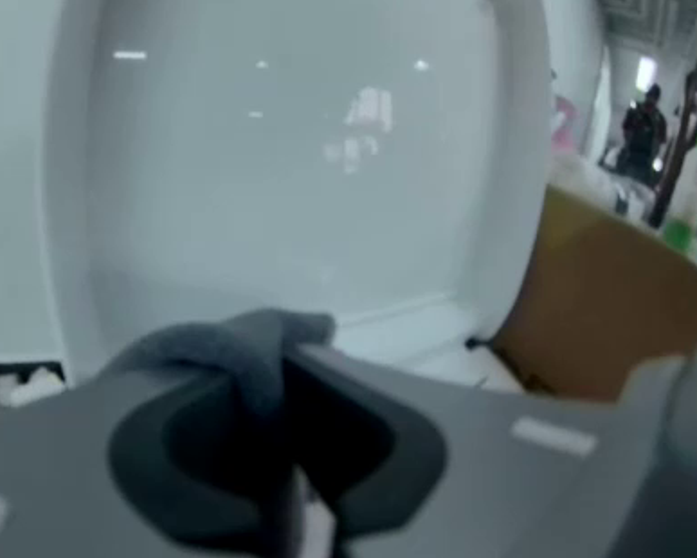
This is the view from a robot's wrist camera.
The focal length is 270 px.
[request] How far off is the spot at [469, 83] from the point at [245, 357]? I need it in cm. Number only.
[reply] 27.1
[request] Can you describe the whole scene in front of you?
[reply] A large, glossy white panel with a raised rim fills most of the view, with bright spots reflected in it, and a dark gripper and a grey, glove-like shape are in the foreground. To the right is a brown panel, with some clutter behind it. Farther back, a person in dark clothing is visible under a bright ceiling light.
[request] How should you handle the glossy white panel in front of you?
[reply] Touch it gently and avoid dragging hard edges across it, since its shiny surface could get scratched.
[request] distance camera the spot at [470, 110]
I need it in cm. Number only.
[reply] 22.2
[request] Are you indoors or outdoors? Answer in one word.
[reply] Indoors
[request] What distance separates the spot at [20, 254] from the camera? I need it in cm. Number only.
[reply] 23.3
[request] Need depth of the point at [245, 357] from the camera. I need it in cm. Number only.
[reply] 8.4
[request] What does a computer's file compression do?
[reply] It encodes data more efficiently so that a file takes up less storage space.
